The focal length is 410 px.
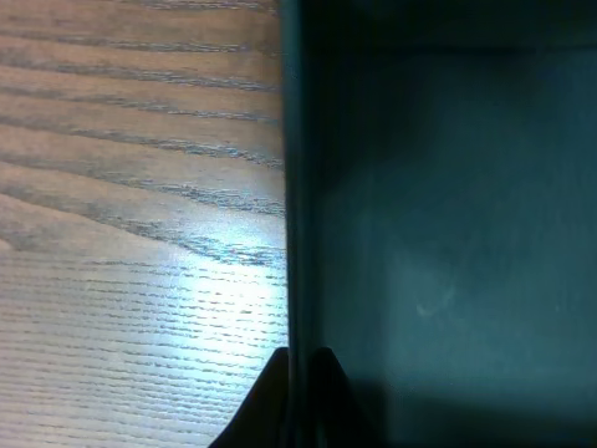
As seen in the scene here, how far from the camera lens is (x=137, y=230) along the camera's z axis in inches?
5.59

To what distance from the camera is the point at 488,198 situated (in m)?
0.13

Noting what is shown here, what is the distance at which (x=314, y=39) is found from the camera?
11.9 centimetres

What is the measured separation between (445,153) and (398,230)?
0.03 metres

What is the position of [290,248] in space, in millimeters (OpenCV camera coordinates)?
(-3, 8, 139)

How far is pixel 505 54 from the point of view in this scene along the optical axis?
0.380 ft

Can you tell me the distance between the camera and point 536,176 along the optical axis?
4.88 inches

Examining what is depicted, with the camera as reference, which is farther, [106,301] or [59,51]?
[106,301]

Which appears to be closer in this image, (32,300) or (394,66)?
(394,66)

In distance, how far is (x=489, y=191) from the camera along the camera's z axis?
5.01 inches

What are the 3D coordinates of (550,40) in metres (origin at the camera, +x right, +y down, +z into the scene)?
(0.071, -0.052, 0.113)

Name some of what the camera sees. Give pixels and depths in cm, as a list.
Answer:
- thin wall [296,224]: 13.6 cm

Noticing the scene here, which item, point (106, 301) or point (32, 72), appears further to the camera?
point (106, 301)

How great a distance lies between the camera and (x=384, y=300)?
0.14m

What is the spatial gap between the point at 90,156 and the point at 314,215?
0.256 ft

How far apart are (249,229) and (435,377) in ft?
0.28

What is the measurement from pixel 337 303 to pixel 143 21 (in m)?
0.11

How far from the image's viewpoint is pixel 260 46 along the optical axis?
123mm
